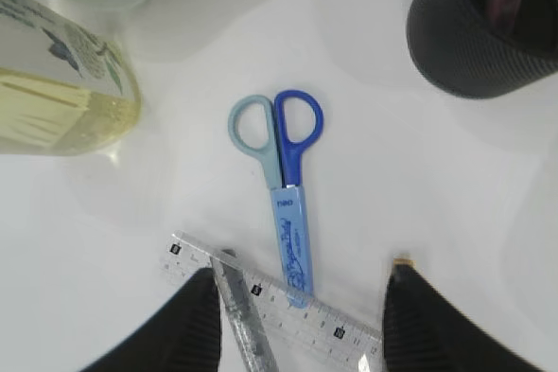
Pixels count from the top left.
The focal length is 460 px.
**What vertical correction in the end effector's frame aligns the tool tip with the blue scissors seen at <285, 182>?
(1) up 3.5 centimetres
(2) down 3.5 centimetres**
2

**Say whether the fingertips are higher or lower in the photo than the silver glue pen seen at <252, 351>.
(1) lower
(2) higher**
2

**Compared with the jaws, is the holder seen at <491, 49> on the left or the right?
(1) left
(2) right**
2

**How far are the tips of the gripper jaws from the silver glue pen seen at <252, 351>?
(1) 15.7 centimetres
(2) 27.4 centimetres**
1

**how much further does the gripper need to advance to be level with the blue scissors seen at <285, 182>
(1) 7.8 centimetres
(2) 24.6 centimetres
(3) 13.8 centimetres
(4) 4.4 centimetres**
3

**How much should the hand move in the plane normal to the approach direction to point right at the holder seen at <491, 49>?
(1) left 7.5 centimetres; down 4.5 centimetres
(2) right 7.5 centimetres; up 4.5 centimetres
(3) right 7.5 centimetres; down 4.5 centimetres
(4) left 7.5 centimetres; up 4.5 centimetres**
2

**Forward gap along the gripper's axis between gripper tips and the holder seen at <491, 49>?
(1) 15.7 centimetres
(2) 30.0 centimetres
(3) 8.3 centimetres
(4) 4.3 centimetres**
3

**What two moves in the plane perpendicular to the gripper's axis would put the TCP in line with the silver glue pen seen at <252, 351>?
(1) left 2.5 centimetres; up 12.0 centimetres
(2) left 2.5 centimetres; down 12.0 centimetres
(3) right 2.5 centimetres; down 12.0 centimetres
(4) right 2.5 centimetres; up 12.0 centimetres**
2

